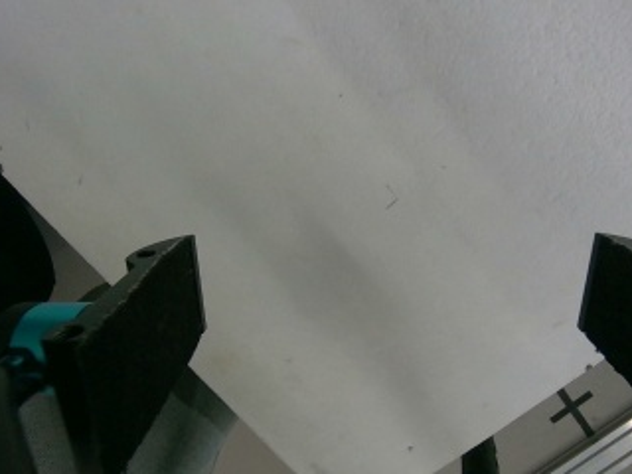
The 3D distance between point (18, 293) and point (305, 228) comes to 26.1 centimetres.
The 3D distance between point (380, 206) and point (117, 56) comes to 10.2 centimetres.
The 3D distance between point (30, 135) and point (561, 111) comes to 18.5 centimetres.
Of point (431, 421) and point (561, 111), the more remote from the camera is point (431, 421).
From the lens, point (18, 293) is about 31.3 centimetres away.
The distance between the lens and point (30, 135) is 15.1 centimetres.
From where the picture was taken, point (117, 56) is about 14.6 centimetres away.
The range from the camera to point (305, 228) is 15.7 centimetres.
